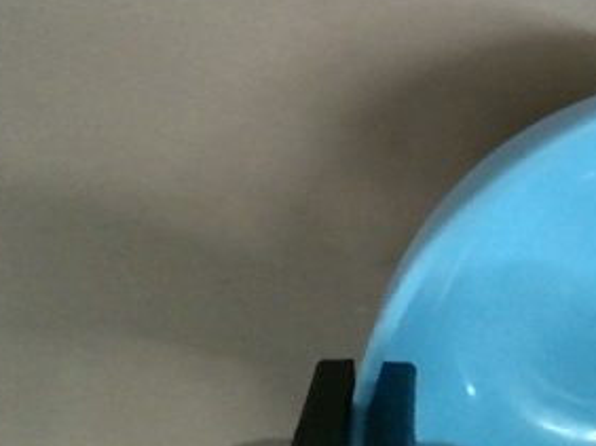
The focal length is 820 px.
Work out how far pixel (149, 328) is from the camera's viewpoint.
0.194 metres
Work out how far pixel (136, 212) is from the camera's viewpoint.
0.183 metres
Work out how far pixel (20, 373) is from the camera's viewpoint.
0.199 metres
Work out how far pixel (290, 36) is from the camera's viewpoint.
0.167 metres
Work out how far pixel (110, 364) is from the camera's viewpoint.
0.198 metres
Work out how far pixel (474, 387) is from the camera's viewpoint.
0.182 metres
